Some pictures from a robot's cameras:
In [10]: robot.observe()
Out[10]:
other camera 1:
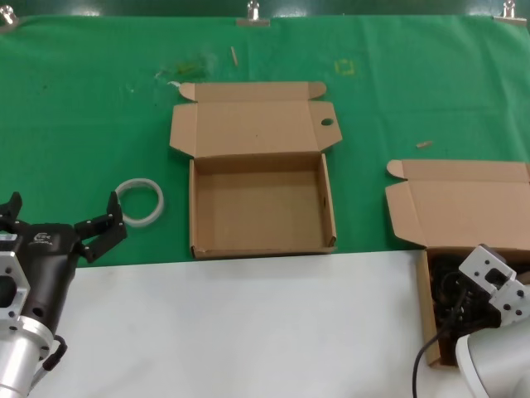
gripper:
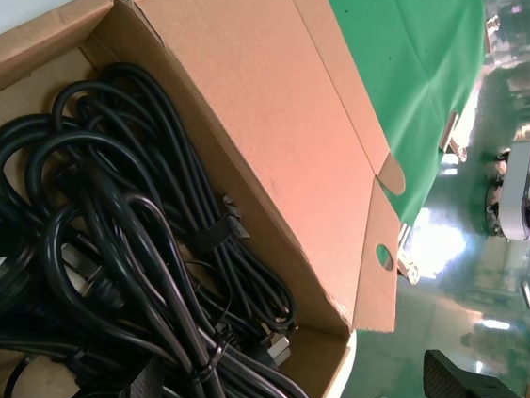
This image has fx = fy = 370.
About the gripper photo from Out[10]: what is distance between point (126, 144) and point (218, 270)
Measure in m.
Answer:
0.084 m
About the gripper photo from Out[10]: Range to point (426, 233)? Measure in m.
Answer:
2.318 m
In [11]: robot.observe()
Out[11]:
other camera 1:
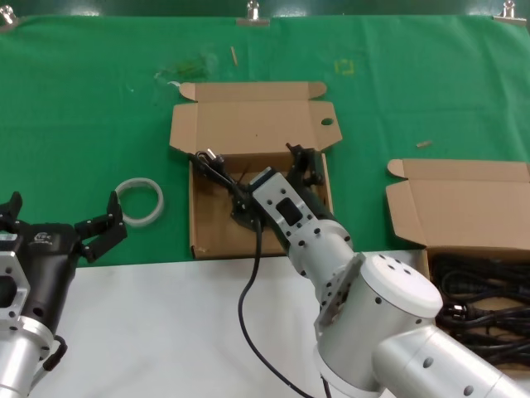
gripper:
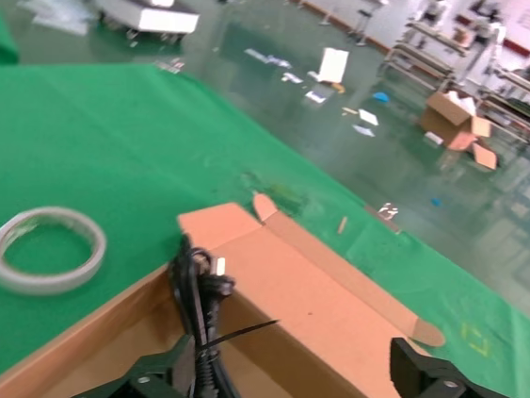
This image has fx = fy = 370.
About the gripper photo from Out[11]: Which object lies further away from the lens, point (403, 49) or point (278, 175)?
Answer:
point (403, 49)
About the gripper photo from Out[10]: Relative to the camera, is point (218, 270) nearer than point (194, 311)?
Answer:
no
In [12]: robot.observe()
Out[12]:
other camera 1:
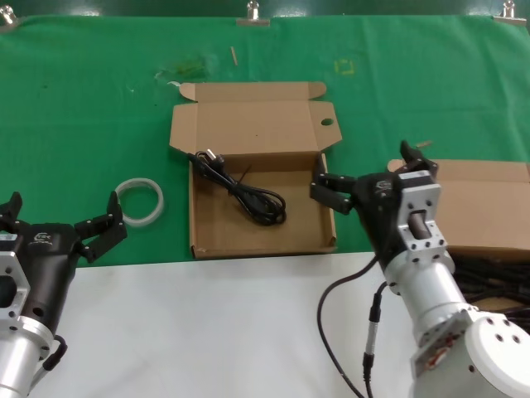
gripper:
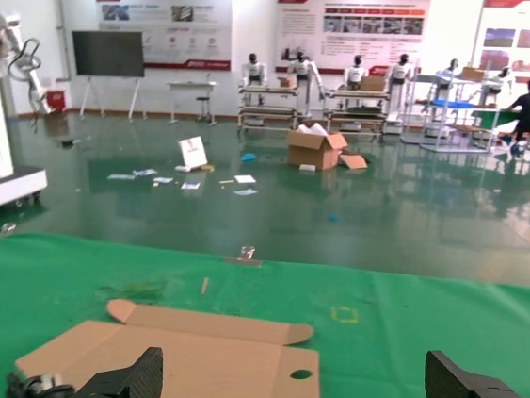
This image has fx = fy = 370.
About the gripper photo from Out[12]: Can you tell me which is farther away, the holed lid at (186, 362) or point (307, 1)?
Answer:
point (307, 1)
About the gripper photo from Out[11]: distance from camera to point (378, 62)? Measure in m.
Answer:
6.007 m
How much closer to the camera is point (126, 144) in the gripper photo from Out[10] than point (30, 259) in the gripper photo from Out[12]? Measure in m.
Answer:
0.529 m
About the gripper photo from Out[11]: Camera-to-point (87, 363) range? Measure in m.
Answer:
0.282 m
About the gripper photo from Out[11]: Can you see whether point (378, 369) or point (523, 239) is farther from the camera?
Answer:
point (523, 239)
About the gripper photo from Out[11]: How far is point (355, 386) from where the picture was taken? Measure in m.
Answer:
0.307 m
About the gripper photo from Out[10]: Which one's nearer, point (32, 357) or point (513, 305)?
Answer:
point (32, 357)
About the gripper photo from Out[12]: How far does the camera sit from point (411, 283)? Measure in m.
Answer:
0.664 m
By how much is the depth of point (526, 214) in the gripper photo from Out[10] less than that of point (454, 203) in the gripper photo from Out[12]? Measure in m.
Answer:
0.825 m
